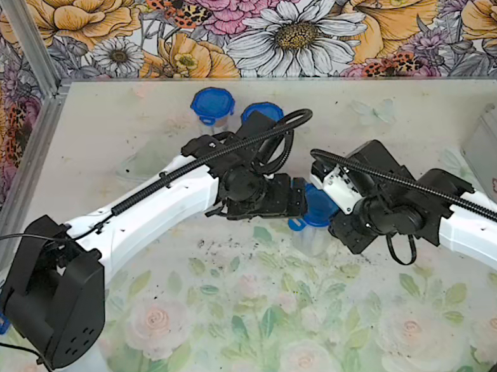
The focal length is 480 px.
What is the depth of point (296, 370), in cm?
80.5
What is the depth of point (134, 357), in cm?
81.7
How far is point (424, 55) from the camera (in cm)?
123.0
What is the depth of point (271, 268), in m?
0.920
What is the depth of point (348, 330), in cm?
85.0
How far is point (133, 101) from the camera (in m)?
1.212
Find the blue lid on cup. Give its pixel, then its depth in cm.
(211, 103), 100.9 cm
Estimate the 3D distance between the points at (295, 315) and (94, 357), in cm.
39.8
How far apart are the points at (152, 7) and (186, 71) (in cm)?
20.9
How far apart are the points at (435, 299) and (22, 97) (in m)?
0.999
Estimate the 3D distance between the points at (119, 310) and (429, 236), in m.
0.577
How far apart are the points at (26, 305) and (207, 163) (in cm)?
23.8
